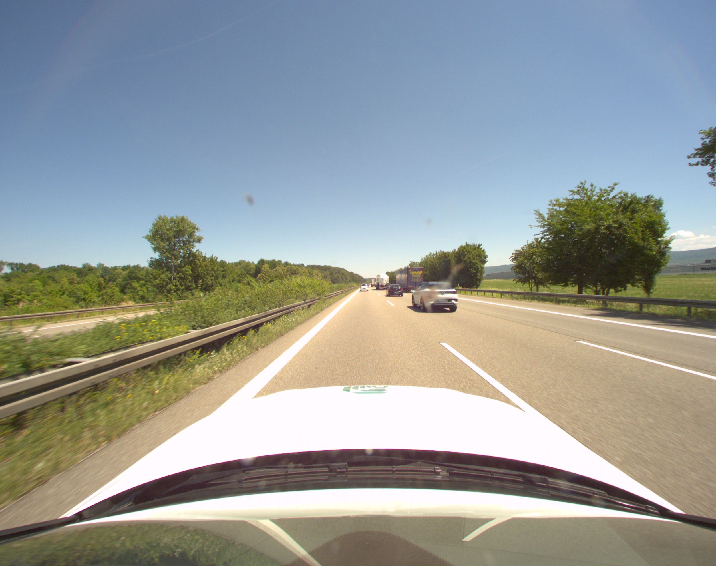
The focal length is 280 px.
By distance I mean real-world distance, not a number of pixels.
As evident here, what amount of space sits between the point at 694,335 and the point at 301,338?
10772mm

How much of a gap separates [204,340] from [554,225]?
3040 cm

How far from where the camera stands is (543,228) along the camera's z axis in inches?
1085

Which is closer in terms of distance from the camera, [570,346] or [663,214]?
[570,346]

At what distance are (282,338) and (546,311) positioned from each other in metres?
13.2

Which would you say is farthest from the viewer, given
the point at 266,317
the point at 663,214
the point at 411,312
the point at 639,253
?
the point at 663,214

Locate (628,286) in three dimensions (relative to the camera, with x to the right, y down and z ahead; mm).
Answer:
(21181, 289, 21408)

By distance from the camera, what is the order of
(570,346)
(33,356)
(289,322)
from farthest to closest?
(289,322), (570,346), (33,356)

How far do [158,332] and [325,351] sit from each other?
3190 millimetres

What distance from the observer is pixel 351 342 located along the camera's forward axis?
715 cm

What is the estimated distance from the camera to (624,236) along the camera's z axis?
19.4 metres

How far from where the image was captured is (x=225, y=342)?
694cm

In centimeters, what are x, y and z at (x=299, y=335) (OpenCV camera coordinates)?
(-174, 156, 827)

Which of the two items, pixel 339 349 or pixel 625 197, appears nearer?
pixel 339 349

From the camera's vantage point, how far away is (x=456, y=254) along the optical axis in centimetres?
5191

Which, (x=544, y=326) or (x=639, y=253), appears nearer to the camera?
(x=544, y=326)

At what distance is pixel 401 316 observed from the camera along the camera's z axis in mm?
12605

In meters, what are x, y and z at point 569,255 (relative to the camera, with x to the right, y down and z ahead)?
(18.60, -2.40, 24.13)

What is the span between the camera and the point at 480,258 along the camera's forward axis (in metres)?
49.3

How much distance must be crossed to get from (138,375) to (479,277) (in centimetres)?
5167

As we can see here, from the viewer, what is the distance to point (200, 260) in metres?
41.7

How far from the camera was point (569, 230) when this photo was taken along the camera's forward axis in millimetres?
24202

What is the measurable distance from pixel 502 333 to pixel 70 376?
351 inches
